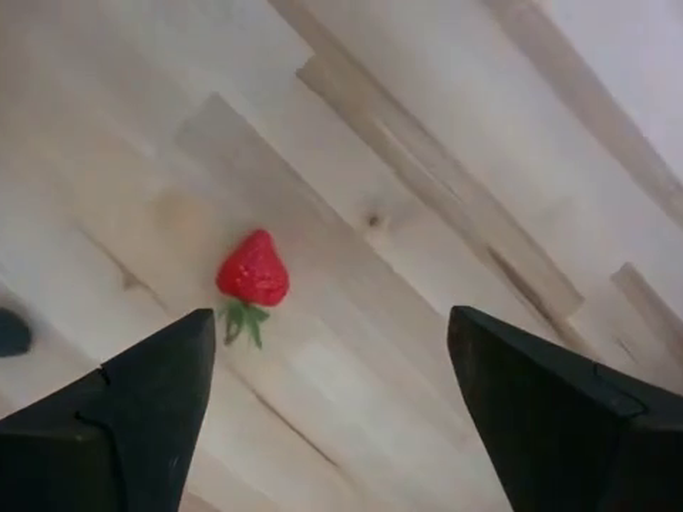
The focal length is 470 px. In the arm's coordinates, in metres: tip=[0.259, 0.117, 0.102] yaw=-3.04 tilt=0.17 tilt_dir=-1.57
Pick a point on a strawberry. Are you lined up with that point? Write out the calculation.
Strawberry: pixel (252, 270)
Spot straight below the gripper: (318, 247)
Error right in the picture ~ -0.030 m
Error up in the picture ~ -0.006 m
Picture right, in the arm's axes = (cos(yaw), sin(yaw)) = (cos(-3.04), sin(-3.04)) = (-0.995, -0.101)
Picture up, in the arm's axes = (-sin(yaw), cos(yaw)) = (0.101, -0.995)
Move = error right * picture right + error up * picture up = -0.030 * (-0.995, -0.101) + (-0.006) * (0.101, -0.995) = (0.029, 0.009) m
New position = tip + move = (0.259, 0.117) + (0.029, 0.009) = (0.288, 0.126) m
Distance to move = sqrt(0.029**2 + 0.009**2) = 0.030 m
Lined up (within 0.02 m)? 0.030 >= 0.02, so no
